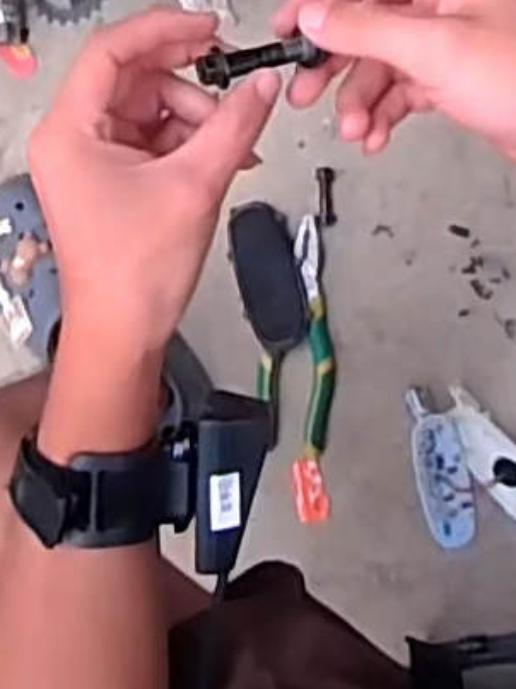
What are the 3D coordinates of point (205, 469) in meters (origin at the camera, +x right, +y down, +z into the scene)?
(-0.021, 0.049, 0.427)

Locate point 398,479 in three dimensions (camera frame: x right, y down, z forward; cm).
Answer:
(11.8, 11.1, 89.0)

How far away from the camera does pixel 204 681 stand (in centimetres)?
47.6

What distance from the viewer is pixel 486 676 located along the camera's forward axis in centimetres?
70.5

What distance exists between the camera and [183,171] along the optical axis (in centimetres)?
38.4

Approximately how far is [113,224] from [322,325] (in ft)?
1.677

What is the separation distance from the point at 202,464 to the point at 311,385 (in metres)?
0.463

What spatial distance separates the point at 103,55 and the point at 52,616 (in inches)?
8.36

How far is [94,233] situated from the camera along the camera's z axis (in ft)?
1.265

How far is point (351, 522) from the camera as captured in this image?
0.895 meters

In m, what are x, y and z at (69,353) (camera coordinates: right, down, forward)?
(-0.072, 0.003, 0.402)

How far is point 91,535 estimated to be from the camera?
406mm

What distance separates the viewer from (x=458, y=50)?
14.21 inches

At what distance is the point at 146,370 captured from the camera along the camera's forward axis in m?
0.402

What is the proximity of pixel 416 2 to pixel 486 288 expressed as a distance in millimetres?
492

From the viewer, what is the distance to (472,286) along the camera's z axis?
2.858ft

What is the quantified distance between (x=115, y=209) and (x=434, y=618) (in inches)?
23.87

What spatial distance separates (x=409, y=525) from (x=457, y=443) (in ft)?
0.288
